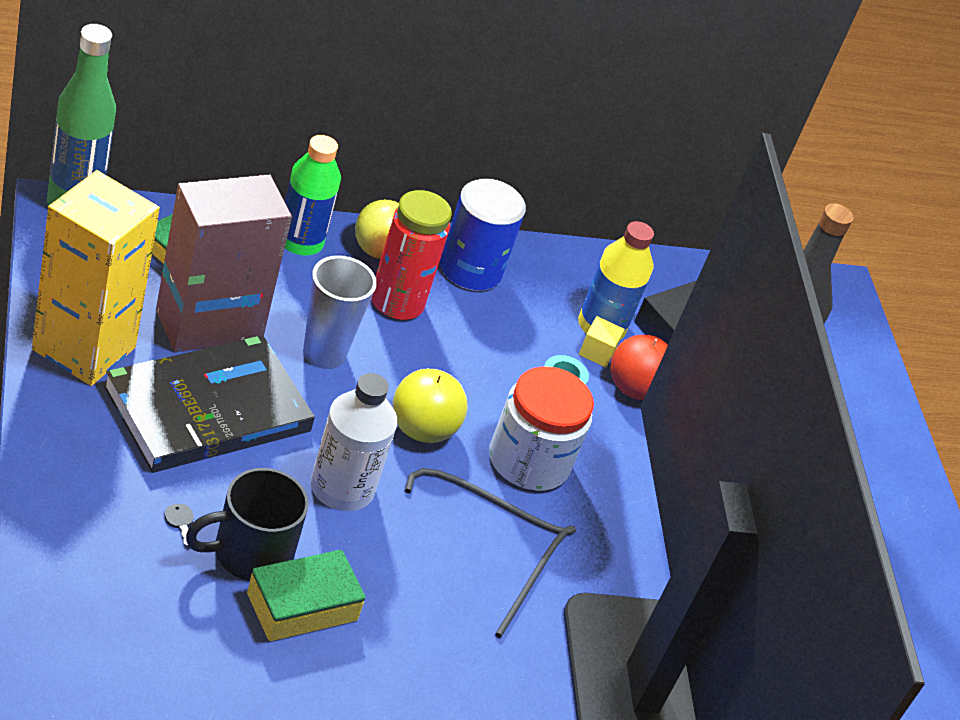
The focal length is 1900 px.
<question>Of the two, the cube located at column 601, row 341 and the key located at column 179, row 518, which one is farther back? Tell me briefly.</question>
<answer>The cube is deeper.</answer>
<question>Of the two, the spot at pixel column 228, row 506 and the spot at pixel column 474, row 285, which one is farther back? Tell me briefly.</question>
<answer>The spot at pixel column 474, row 285 is deeper.</answer>
<question>Of the two, the spot at pixel column 153, row 26 and the spot at pixel column 646, row 605, which one is farther back? Tell me briefly.</question>
<answer>The spot at pixel column 153, row 26 is deeper.</answer>
<question>From where this photo was taken, how far away is the bottle located at column 83, row 117? Tell me briefly.</question>
<answer>Looks like 1.97m.</answer>
<question>From the camera's point of view, is the spot at pixel column 249, row 426 more than 4m away?</question>
<answer>no</answer>
<question>What is the depth value of the spot at pixel column 281, row 486? Tell me briefly.</question>
<answer>The spot at pixel column 281, row 486 sits about 1.80m away.</answer>
<question>Does the gap between the lens and the spot at pixel column 346, row 437 exceed 1m?</question>
<answer>yes</answer>
